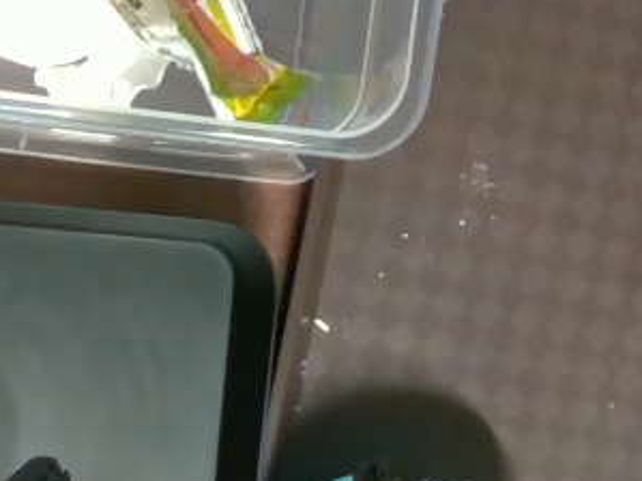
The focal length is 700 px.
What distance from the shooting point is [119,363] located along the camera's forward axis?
27.0 cm

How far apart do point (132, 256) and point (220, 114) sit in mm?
75

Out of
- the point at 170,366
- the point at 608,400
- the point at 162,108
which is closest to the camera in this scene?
the point at 162,108

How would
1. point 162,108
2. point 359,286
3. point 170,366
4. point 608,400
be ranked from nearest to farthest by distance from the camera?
point 162,108, point 170,366, point 359,286, point 608,400

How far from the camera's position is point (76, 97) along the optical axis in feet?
0.77

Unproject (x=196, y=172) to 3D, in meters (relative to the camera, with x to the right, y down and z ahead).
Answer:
(-0.050, -0.027, 0.276)

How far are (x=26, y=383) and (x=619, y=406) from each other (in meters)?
0.25

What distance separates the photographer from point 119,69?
235 millimetres

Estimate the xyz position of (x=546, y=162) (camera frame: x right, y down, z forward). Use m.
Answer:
(0.094, -0.033, 0.317)

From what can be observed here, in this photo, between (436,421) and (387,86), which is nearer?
(387,86)

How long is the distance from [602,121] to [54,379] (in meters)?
0.26

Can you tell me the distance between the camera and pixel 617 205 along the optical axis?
0.33 m

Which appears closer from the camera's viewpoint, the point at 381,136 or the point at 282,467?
the point at 381,136

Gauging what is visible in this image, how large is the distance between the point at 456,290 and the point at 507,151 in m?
0.06

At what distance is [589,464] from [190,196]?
0.21 m

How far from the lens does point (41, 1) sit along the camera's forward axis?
0.752 feet

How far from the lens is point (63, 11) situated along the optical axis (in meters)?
0.23

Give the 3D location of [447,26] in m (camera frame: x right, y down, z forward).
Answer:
(0.051, -0.089, 0.303)

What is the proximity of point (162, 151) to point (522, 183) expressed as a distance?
0.504 feet

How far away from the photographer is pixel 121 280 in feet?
0.89

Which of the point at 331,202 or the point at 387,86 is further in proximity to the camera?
the point at 331,202

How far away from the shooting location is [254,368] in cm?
27.9

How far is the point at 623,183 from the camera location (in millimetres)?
326
